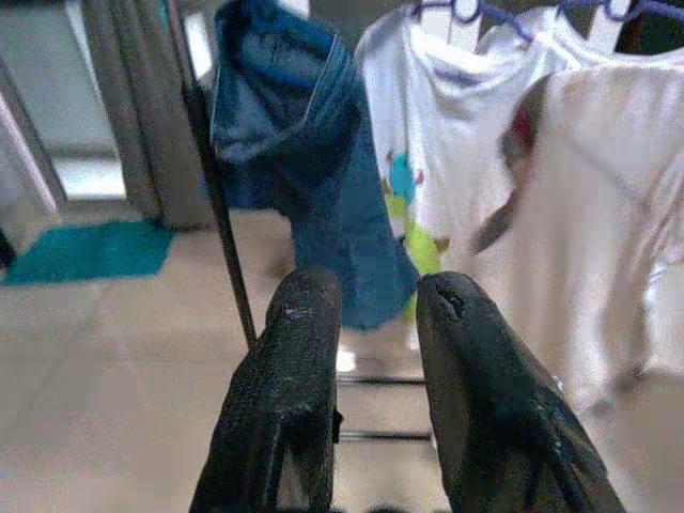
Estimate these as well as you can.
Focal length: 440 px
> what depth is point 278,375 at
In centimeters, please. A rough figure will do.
Around 6 cm
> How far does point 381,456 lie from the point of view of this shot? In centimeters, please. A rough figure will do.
Around 89 cm
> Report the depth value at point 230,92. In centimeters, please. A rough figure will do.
Around 57 cm
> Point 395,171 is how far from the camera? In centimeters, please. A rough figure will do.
Around 66 cm
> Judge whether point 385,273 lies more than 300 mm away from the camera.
Yes
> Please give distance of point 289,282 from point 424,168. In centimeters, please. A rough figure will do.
Around 57 cm
